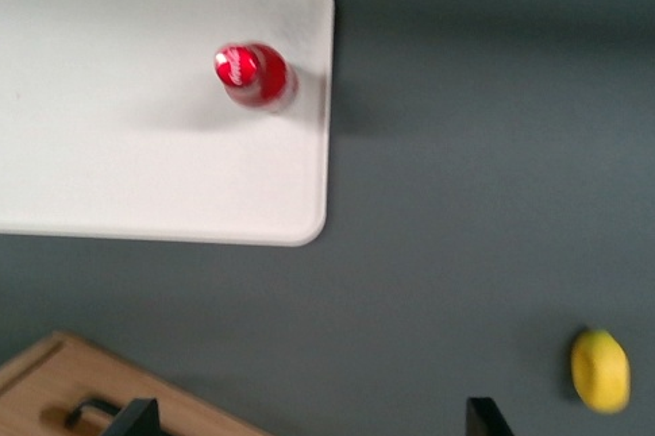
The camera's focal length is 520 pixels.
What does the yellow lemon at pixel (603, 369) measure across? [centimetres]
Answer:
roughly 6.1 cm
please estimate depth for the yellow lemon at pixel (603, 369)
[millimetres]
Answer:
roughly 528 mm
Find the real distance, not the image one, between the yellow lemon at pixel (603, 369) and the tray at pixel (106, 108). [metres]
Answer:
roughly 0.565 m
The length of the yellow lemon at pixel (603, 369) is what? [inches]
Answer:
roughly 3.5 in
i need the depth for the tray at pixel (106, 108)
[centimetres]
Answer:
roughly 51.2 cm
